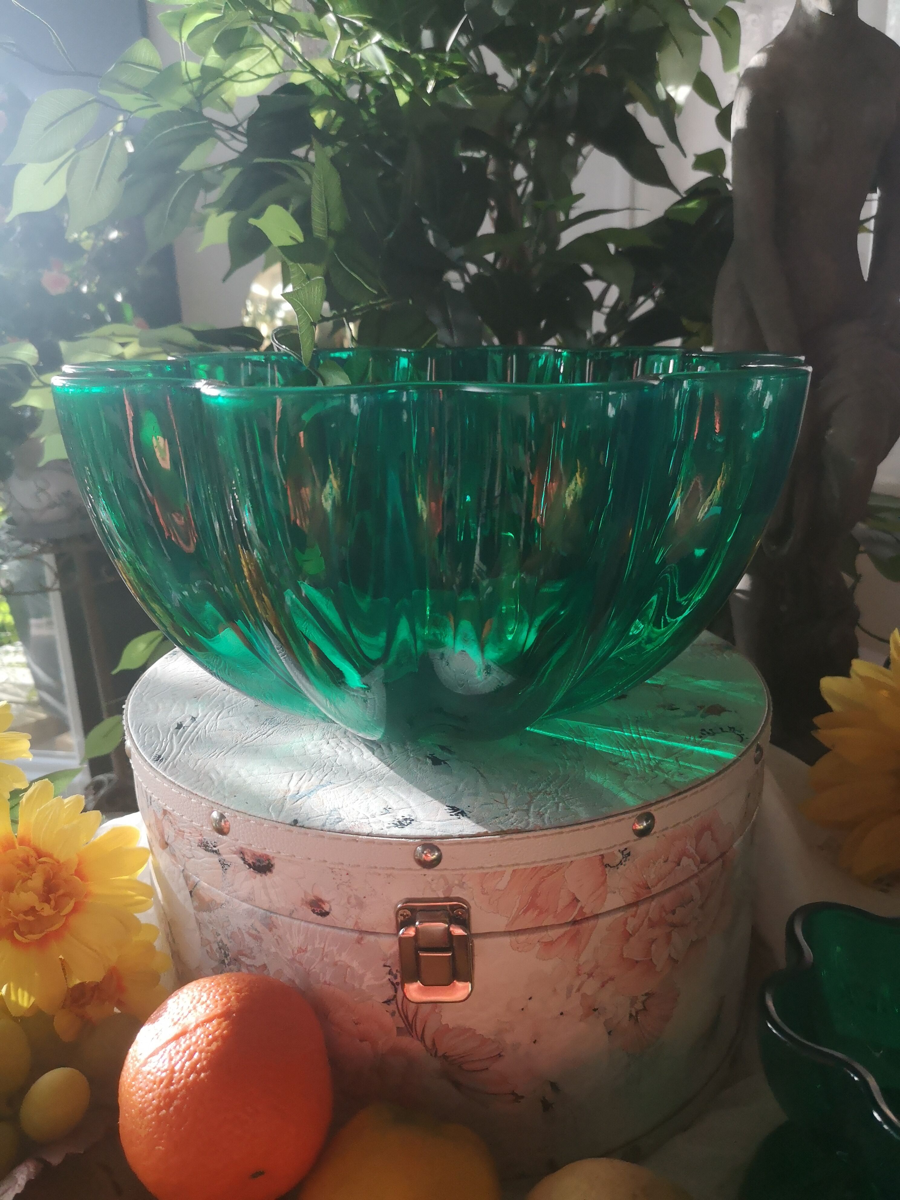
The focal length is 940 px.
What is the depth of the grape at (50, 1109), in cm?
35.2
